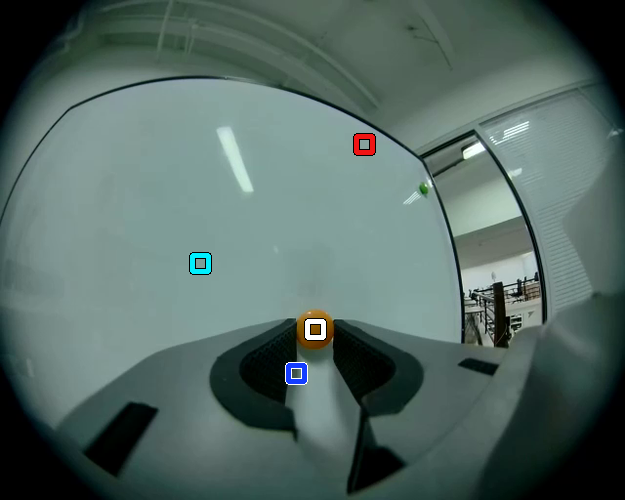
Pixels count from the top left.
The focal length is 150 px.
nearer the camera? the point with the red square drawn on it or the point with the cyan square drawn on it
It's the point with the cyan square drawn on it.
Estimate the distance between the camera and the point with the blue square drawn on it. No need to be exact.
The point with the blue square drawn on it sits about 4 inches away.
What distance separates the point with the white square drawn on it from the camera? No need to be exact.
I'd say 4 inches.
